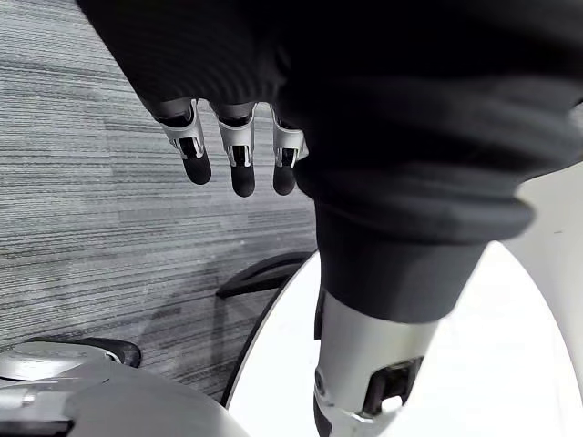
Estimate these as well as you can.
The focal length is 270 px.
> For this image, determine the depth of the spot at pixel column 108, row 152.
roughly 53.8 cm
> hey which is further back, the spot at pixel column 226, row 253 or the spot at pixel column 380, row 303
the spot at pixel column 226, row 253
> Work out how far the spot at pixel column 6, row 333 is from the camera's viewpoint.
roughly 42.7 cm
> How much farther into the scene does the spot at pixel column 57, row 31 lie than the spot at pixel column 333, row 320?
roughly 46.6 cm
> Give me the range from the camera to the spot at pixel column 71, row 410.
roughly 12.7 cm
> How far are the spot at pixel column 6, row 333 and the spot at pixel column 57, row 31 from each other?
roughly 57.0 cm
